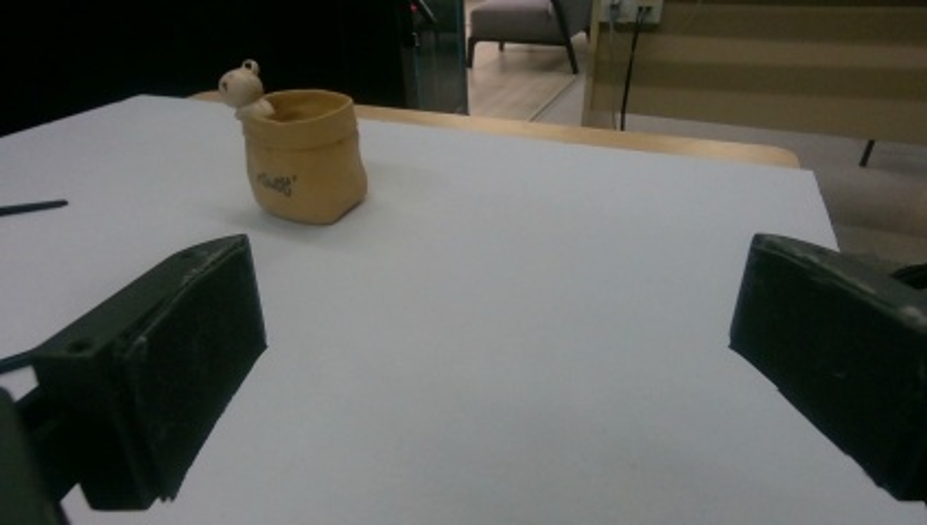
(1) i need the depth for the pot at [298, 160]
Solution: From where the picture was taken, the pot at [298, 160] is about 31.3 cm away.
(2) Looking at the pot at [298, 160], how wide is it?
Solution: The span of the pot at [298, 160] from edge to edge is 7.7 cm.
